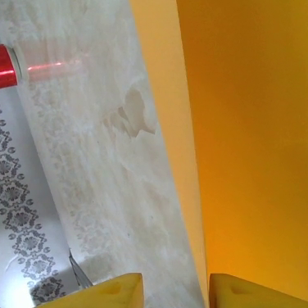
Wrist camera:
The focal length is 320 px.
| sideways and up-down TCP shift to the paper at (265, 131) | Right: 0.028m, up: 0.039m. |
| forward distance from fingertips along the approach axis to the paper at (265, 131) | 0.027m. |
